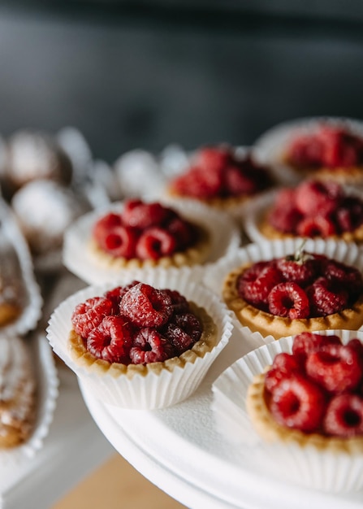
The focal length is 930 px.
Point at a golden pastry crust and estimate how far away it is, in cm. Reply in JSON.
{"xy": [152, 367], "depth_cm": 41.7}
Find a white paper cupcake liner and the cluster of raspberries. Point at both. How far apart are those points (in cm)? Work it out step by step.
White paper cupcake liner: at (149, 383), depth ~ 41.1 cm
Cluster of raspberries: at (136, 324), depth ~ 42.6 cm
Difference across the image ~ 2.6 cm
Depth difference = 42.6 - 41.1 = 1.5 cm
Straight-line distance = sqrt(difference across the image**2 + depth difference**2) = sqrt(2.6**2 + 1.5**2) = 3.0 cm
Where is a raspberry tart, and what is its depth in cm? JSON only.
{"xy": [140, 337], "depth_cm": 42.4}
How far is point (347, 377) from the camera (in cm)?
37.7
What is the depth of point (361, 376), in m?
0.381
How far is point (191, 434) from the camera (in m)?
0.408
